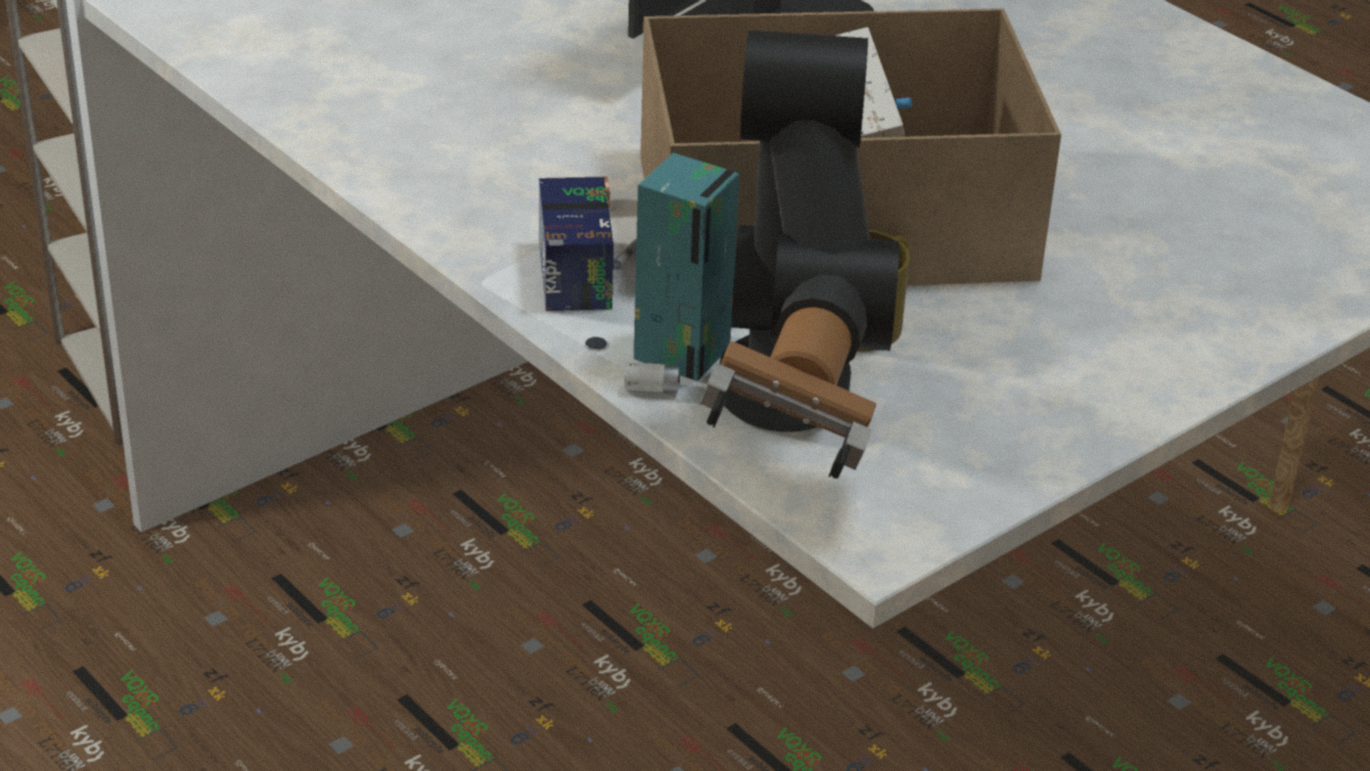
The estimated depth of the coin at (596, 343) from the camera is 236 centimeters.
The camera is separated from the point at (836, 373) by 197 centimeters.
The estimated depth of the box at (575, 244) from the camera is 236 centimeters.
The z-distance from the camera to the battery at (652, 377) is 229 centimeters.
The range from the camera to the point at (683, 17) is 255 centimeters.
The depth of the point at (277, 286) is 333 centimeters.
